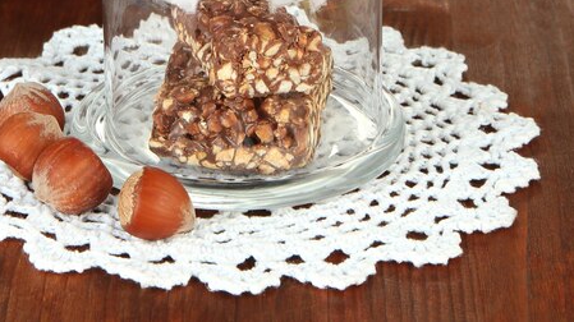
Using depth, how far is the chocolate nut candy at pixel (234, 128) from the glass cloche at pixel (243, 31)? 3.1 cm
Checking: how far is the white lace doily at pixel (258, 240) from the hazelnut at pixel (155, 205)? 3.4 cm
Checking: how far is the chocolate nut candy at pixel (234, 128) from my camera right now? 65.5 cm
